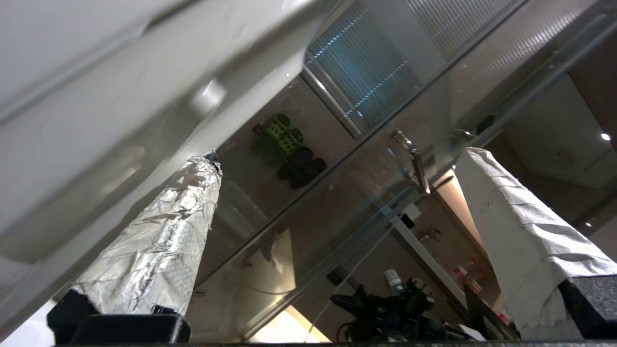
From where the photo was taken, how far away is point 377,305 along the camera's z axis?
0.633m
